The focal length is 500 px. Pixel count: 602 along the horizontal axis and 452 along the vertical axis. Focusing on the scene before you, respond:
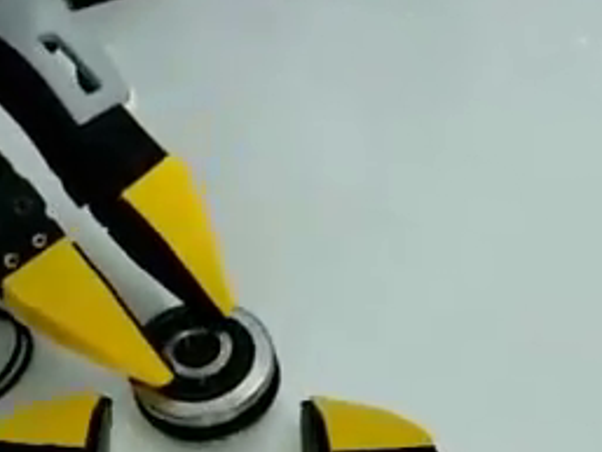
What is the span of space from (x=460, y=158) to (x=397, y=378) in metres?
0.129

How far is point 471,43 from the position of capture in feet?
1.171

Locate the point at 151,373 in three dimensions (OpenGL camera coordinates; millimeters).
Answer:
(-36, -38, -117)

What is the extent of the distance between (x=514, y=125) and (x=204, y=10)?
1.037ft

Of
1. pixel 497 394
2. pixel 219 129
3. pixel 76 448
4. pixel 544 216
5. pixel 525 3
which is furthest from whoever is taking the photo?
pixel 525 3

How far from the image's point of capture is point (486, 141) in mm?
248

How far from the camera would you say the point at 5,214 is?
4.12 inches

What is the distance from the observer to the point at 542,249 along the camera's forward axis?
0.187 metres

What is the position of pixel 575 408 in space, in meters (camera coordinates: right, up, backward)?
(0.089, -0.060, -0.134)

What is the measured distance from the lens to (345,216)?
20.5 centimetres

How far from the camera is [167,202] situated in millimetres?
131

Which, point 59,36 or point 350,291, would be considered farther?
point 350,291

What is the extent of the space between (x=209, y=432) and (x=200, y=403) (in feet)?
0.035

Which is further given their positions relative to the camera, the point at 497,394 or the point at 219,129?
the point at 219,129

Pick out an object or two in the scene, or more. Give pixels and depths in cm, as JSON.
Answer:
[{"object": "wheel", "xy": [207, 368], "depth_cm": 12.7}]

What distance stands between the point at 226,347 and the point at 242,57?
257 mm

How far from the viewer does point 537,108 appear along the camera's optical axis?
0.276 meters

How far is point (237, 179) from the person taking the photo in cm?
22.6
